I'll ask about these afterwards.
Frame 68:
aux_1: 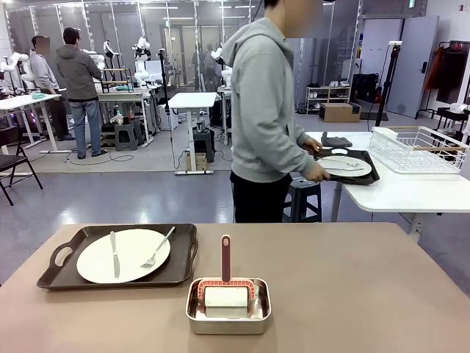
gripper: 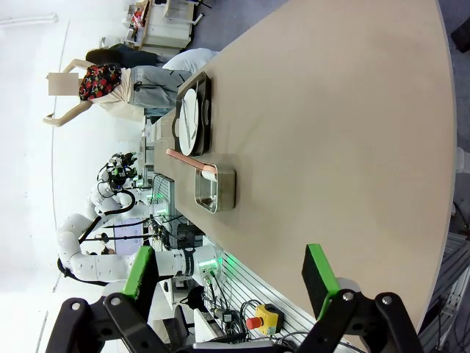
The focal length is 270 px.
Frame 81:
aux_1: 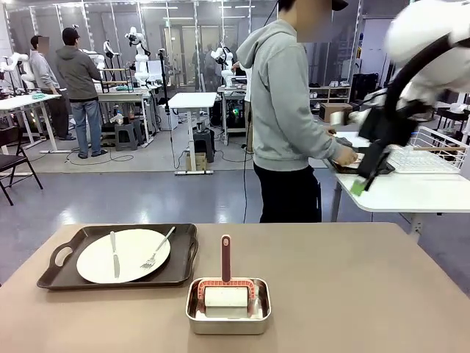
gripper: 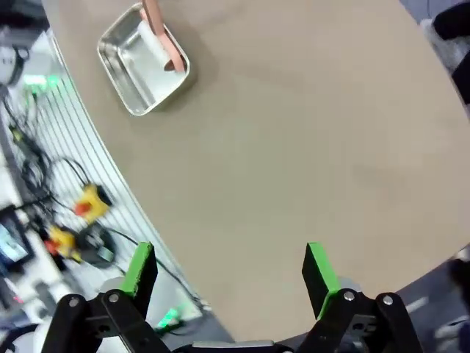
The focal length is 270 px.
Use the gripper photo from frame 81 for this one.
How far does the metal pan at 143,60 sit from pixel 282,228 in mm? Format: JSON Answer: {"result_mm": 385}
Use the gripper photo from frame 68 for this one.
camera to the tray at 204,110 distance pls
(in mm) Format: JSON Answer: {"result_mm": 847}
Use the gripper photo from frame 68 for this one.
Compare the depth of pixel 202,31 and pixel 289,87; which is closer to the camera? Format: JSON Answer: {"result": "pixel 289,87"}
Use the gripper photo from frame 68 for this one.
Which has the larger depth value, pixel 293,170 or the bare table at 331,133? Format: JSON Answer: {"result": "pixel 293,170"}
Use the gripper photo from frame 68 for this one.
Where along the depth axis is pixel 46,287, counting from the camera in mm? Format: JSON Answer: {"result_mm": 3427}
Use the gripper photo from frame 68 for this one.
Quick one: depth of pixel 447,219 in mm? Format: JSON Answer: {"result_mm": 224}
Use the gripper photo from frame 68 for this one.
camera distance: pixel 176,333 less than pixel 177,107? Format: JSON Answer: {"result": false}
